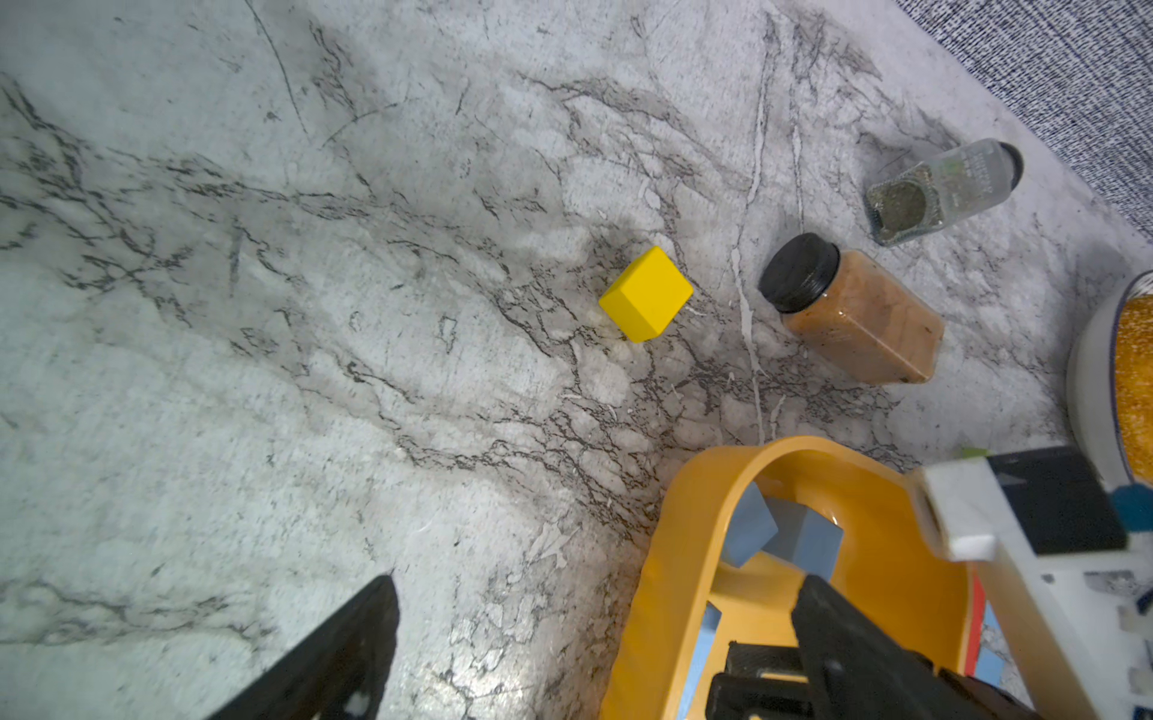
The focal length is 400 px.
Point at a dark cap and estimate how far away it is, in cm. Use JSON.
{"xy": [1016, 164], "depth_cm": 27.5}
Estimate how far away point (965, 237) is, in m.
0.318
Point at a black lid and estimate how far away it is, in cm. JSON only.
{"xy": [800, 274], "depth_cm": 21.6}
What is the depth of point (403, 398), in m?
0.178
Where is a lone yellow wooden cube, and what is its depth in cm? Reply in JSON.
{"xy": [647, 292], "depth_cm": 18.8}
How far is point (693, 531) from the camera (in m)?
0.167
